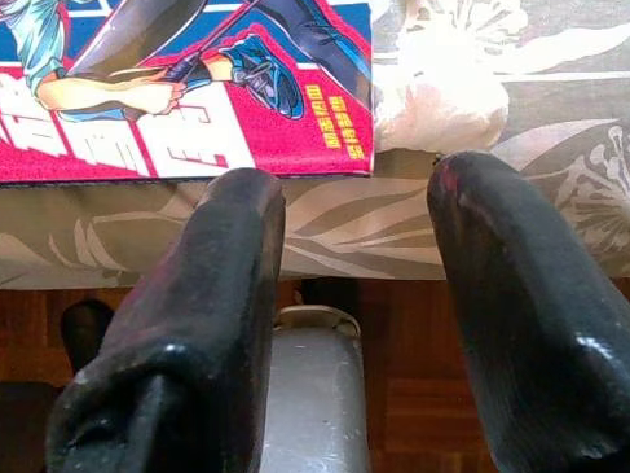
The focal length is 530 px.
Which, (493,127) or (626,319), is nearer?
(626,319)

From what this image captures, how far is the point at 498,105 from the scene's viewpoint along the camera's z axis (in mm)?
202

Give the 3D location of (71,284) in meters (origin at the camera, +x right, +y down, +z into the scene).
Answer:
(-0.128, 0.025, 0.284)

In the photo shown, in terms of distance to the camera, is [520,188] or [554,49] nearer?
[520,188]

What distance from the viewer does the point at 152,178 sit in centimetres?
22.7

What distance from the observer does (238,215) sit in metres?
0.072

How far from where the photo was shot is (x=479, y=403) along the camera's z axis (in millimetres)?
77

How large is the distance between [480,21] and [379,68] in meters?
0.047

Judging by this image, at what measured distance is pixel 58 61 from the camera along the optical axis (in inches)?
8.75

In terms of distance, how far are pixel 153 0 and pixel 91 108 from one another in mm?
50

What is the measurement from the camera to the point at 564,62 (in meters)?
0.214

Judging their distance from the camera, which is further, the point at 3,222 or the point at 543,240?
the point at 3,222

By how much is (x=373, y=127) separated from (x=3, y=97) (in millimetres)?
153

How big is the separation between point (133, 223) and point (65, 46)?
0.079 m

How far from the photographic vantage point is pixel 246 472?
0.236 ft

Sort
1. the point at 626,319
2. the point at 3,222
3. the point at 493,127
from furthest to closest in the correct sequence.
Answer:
the point at 3,222, the point at 493,127, the point at 626,319

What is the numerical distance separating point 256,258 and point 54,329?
78.0cm

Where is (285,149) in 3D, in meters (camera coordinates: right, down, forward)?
(-0.012, -0.036, 0.220)

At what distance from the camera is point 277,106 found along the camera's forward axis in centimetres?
21.8

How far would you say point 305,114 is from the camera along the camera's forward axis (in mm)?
218

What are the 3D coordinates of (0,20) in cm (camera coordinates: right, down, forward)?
(-12.6, -8.7, 22.2)

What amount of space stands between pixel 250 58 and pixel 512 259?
178 millimetres

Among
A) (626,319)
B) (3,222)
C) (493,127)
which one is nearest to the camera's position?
(626,319)
